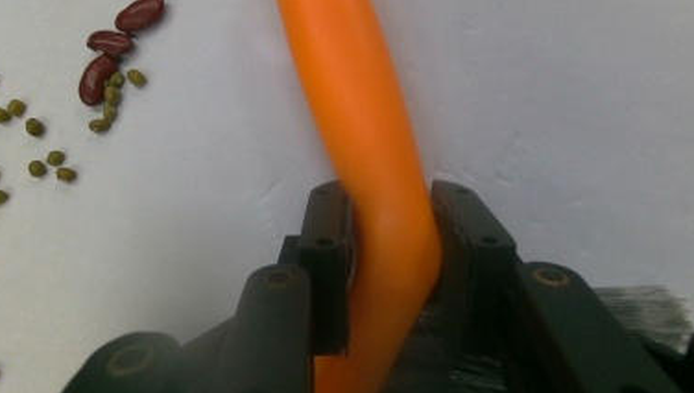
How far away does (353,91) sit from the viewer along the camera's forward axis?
82 millimetres

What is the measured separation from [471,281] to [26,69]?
15.1 cm

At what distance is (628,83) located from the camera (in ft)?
0.356

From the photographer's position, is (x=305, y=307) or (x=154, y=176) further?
(x=154, y=176)

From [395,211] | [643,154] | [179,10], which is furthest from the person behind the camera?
[179,10]

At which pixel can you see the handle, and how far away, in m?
(358, 107), 0.082 m

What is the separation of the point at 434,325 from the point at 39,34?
0.503 ft

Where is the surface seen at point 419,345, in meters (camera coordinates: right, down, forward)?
(0.016, 0.032, 0.086)

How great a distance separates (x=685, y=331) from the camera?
9.6cm

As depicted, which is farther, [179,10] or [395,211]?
[179,10]

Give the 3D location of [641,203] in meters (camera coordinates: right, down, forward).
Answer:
(0.077, 0.002, 0.103)

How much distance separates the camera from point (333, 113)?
83 mm

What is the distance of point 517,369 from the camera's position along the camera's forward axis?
0.068m

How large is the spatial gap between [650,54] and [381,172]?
89 millimetres

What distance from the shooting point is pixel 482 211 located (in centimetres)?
8.0

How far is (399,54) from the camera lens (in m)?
0.117

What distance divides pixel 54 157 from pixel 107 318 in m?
0.051

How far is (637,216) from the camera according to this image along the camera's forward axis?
0.103m
